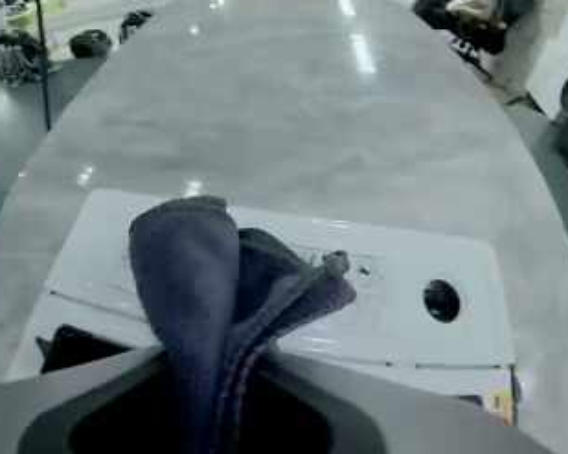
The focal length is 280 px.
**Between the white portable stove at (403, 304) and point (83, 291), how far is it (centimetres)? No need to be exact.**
16 cm.

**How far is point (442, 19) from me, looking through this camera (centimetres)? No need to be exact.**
214 cm.

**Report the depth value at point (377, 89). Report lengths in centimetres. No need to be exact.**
38 cm.

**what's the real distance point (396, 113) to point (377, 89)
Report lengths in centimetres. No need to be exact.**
5 cm.

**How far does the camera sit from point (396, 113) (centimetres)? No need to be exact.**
35 cm.

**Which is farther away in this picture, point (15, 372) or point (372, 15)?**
Point (372, 15).

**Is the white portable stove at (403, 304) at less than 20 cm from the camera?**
Yes.

